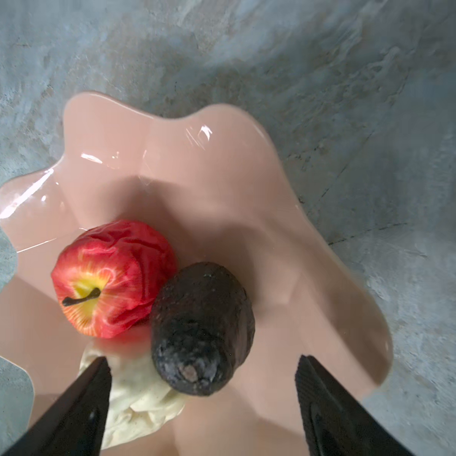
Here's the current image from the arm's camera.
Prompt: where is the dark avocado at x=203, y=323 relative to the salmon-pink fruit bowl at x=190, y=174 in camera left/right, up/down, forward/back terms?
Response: Right: 0.3 in, down: 2.6 in, back: 1.9 in

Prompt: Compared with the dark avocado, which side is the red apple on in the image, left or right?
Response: Left

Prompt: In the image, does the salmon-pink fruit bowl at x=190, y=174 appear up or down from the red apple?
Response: Up

